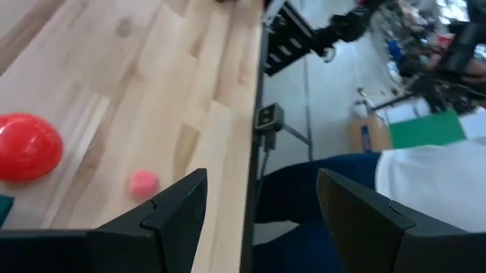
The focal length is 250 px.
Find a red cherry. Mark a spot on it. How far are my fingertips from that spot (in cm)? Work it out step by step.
Where the fingertips would meet: at (267, 181), depth ≈ 11.0 cm
Red cherry: at (31, 141), depth ≈ 20.4 cm
Forward = object depth − fingertip depth = 20.4 − 11.0 = 9.4 cm
Right of the fingertips ≈ -18.9 cm
Down from the fingertips ≈ -1.7 cm
Straight-line distance = √(forward² + right² + down²) = √(9.4² + (-18.9)² + (-1.7)²) = 21.2 cm
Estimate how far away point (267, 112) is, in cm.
50.3
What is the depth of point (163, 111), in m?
0.364
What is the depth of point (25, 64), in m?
0.255
